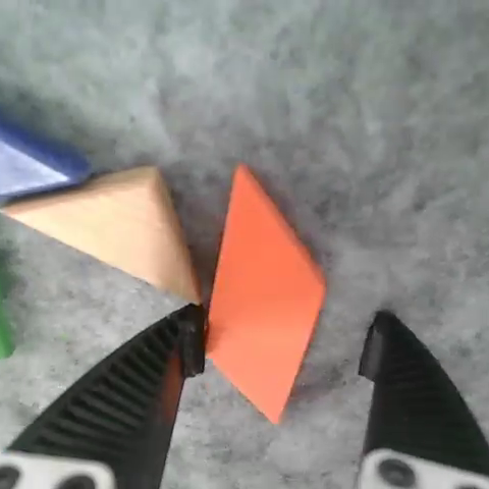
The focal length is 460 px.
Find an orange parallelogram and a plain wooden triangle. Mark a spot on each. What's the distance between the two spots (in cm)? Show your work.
Orange parallelogram: at (265, 290), depth ≈ 10.5 cm
Plain wooden triangle: at (122, 225), depth ≈ 10.0 cm
Offset in the image plane ≈ 3.5 cm
Depth offset = 10.5 − 10.0 = 0.5 cm
Distance = √(offset in the image plane² + depth offset²) = √(3.5² + 0.5²) = 3.5 cm
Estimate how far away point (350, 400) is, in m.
0.132
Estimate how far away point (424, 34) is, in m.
0.083
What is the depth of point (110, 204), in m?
0.098
